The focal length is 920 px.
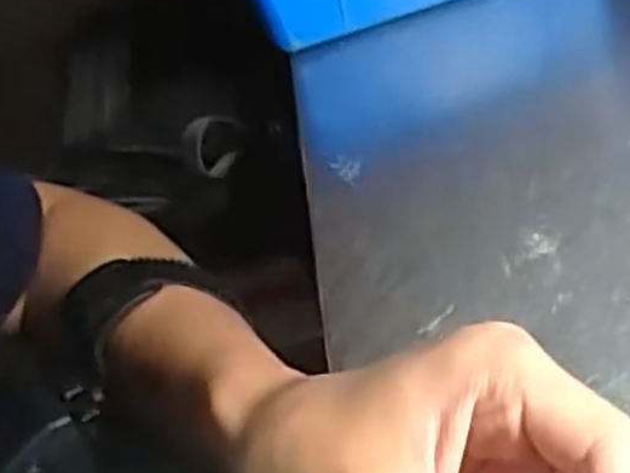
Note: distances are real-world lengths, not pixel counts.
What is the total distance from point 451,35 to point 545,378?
0.243m

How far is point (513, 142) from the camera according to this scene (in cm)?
36.0

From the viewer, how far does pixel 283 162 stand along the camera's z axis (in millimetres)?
472

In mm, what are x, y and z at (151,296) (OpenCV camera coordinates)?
(-55, 22, 331)

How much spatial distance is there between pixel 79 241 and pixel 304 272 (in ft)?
0.398

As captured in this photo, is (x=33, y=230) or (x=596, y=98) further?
(x=33, y=230)

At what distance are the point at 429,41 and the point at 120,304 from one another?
178 mm

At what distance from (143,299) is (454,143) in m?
0.135

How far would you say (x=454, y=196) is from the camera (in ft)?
1.126

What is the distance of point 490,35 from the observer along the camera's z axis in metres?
0.405

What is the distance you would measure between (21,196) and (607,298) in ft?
0.811

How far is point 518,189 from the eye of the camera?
1.104 feet

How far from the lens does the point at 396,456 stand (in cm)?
20.1

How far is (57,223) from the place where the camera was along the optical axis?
1.299ft

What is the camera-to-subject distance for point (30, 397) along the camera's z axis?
34.3 centimetres

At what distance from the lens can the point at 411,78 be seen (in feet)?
1.309

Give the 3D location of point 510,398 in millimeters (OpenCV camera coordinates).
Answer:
(43, 36, 197)

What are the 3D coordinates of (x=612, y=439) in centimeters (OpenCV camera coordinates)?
(6.1, 4.2, 18.0)

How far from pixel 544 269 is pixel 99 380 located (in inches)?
6.30
